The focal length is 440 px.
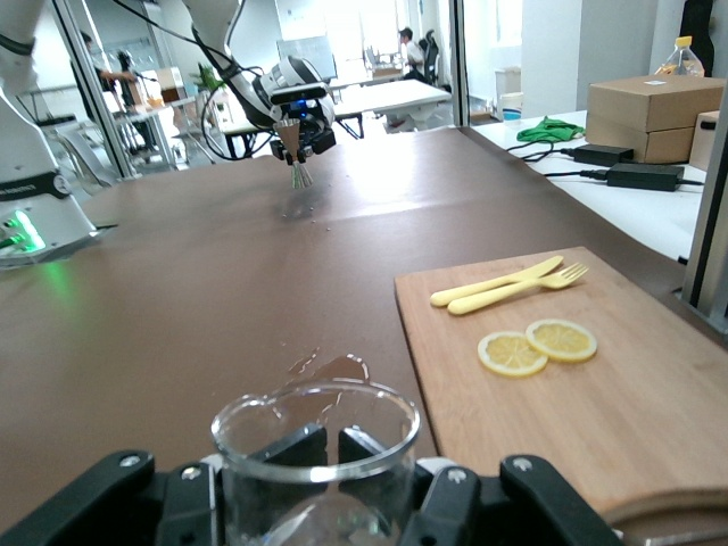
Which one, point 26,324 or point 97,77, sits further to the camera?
point 97,77

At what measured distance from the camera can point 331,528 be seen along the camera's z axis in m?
0.113

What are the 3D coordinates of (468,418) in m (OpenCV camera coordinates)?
(0.075, 0.106, 0.325)

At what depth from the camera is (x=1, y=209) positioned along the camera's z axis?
2.714 ft

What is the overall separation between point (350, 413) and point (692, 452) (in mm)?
250

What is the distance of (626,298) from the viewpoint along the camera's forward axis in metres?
0.432

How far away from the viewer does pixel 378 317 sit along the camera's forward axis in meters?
0.497

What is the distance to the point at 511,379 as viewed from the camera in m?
0.354

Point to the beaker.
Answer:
(316, 455)

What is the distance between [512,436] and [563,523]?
22.5 centimetres

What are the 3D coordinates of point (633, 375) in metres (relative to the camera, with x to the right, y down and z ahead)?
(0.206, 0.078, 0.339)

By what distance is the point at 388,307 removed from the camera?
0.514 meters

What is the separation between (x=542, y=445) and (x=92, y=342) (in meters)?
0.519

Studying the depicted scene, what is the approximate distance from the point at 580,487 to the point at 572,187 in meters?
0.664

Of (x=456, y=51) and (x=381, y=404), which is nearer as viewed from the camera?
(x=381, y=404)

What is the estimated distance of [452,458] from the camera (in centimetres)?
29.5

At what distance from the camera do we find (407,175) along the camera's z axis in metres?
1.020
